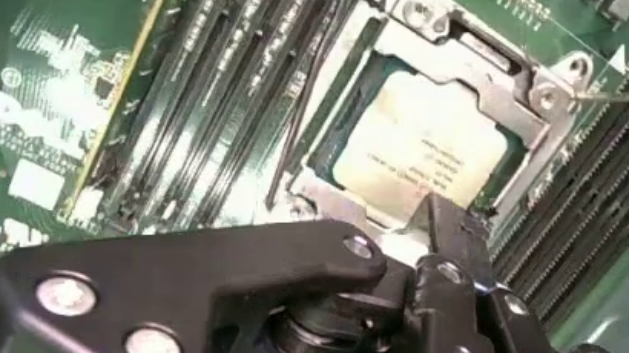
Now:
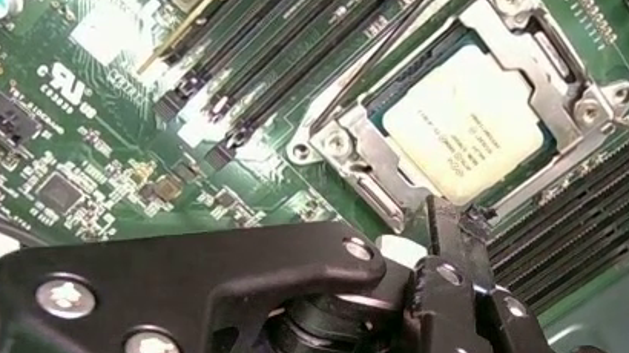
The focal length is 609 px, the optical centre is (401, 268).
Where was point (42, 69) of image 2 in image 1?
out of view
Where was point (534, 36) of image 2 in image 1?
[460, 39]
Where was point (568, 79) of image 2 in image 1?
[512, 71]
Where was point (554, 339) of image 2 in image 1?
[593, 339]
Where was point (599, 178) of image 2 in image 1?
[581, 161]
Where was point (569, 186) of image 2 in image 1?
[554, 178]
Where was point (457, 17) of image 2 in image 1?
[373, 48]
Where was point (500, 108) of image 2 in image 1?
[450, 124]
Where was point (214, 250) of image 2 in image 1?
on the gripper
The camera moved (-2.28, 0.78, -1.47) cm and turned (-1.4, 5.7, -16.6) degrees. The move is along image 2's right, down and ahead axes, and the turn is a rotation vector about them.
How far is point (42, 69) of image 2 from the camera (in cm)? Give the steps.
Match in image 1: out of view, so can't triangulate
Depth: about 18.9 cm
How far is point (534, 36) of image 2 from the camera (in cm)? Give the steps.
Match in image 1: (460, 39)
Lens distortion: small
Without the rotation = (460, 39) rotated by (1.4, -5.7, 16.6) degrees = (465, 42)
Shift in x = 465 - 534 = -69 px
Pixels from centre = 465 - 401 = 64 px
Depth = (focal length * move right - pixels from centre * move ahead) / shift = (609 * (-2.28) - 64 * (-1.47)) / (-69) = (-1388.52 - (-94.08)) / (-69) = -1294.44 / (-69) = 18.8 cm
